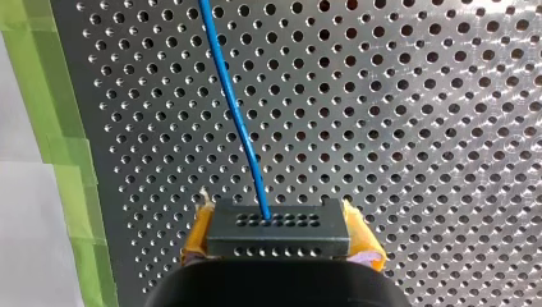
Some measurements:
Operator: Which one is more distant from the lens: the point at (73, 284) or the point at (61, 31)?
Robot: point at (73, 284)
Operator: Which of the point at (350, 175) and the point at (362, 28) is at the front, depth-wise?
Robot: point at (362, 28)
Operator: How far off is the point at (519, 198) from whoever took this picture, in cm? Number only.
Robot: 32.7
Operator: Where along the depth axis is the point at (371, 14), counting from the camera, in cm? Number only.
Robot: 28.3
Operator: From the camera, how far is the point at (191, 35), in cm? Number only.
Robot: 30.3
